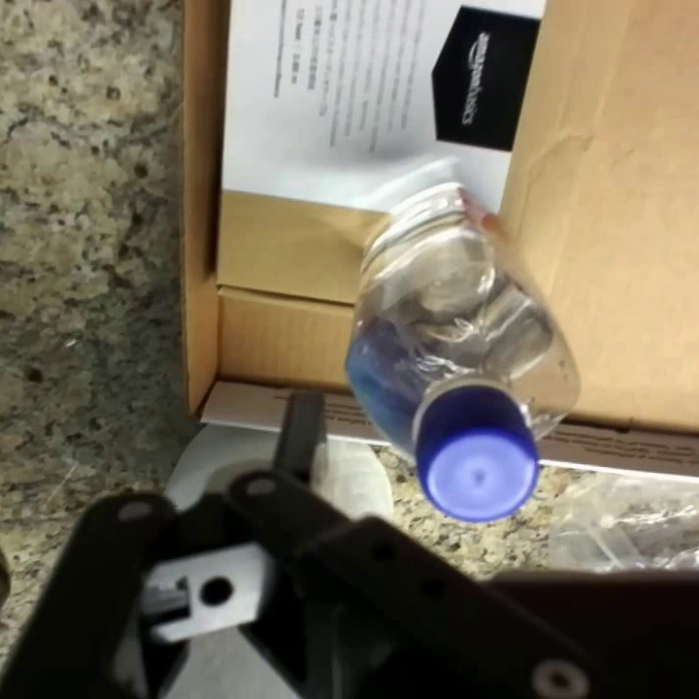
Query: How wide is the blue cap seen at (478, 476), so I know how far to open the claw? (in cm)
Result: 3
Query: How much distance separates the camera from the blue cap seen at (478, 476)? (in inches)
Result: 7
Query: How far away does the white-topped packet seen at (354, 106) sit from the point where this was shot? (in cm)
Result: 31
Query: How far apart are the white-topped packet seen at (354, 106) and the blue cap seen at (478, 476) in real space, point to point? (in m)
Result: 0.20
